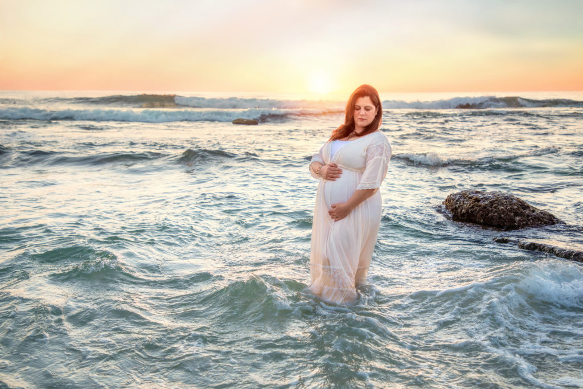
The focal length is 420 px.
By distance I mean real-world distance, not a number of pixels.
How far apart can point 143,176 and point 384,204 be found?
6.62 m

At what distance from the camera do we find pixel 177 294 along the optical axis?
4.51 meters

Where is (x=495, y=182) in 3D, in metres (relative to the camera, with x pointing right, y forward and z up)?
(5.09, 10.38, 0.30)

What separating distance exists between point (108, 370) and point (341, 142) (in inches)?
106

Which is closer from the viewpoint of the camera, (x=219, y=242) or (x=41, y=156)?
(x=219, y=242)

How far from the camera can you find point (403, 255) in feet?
19.1

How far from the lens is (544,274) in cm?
459

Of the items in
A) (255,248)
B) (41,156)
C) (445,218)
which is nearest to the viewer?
(255,248)

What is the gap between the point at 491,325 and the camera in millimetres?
3758

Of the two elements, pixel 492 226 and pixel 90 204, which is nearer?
pixel 492 226

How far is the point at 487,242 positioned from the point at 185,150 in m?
11.7

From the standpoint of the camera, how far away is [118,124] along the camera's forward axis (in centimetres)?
2617

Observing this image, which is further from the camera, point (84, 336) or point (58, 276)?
point (58, 276)

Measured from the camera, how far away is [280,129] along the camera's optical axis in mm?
25719

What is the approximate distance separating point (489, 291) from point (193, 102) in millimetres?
39777

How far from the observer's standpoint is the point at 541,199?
8.60 metres

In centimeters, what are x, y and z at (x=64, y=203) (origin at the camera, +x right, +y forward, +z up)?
(-444, 814, -18)

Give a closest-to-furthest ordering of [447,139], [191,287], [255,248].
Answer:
1. [191,287]
2. [255,248]
3. [447,139]

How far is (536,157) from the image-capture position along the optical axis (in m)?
13.5

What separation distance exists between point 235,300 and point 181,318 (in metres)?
0.59

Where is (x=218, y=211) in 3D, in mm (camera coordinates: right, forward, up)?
(-1396, 8016, -318)

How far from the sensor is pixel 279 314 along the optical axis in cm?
400

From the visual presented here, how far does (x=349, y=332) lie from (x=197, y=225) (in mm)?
4096
